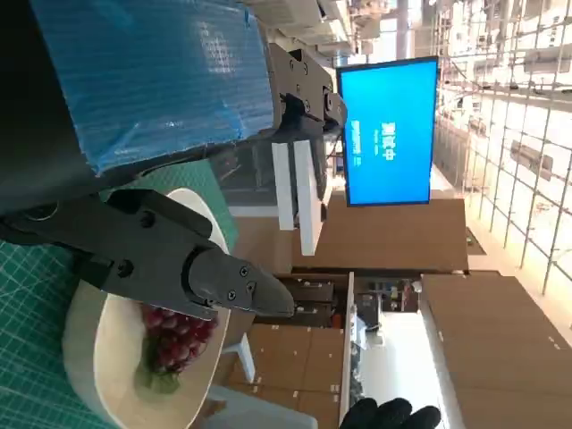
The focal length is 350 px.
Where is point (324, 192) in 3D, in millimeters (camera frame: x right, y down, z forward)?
(174, -105, 1523)

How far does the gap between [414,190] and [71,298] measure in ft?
4.43

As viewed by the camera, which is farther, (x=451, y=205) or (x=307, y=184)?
(x=451, y=205)

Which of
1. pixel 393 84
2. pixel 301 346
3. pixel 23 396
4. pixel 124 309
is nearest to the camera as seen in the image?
pixel 23 396

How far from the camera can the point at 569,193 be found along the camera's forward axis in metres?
3.25

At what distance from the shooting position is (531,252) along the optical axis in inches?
138.07

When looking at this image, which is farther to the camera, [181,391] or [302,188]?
[302,188]

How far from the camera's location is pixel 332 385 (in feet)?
6.82

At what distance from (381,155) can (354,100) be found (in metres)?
0.24

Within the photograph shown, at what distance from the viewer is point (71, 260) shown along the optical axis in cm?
29.1

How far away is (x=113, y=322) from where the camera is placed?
33.5 centimetres

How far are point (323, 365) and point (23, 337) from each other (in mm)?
2190

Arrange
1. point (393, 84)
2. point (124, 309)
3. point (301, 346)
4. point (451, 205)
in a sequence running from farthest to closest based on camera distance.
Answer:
1. point (451, 205)
2. point (301, 346)
3. point (393, 84)
4. point (124, 309)

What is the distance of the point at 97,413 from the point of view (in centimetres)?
26.5

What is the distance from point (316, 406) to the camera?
1.95m

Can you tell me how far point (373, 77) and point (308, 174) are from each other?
415mm

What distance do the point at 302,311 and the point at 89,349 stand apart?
2676 millimetres

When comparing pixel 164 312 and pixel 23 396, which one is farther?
pixel 164 312

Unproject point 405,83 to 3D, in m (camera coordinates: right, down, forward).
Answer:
(0.429, -0.474, 1.241)

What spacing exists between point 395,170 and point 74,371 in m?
1.33

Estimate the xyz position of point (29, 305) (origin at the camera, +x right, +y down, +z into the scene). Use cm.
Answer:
(-18.7, 6.5, 25.5)

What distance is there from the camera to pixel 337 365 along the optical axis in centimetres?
221.3

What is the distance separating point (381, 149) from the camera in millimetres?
1374
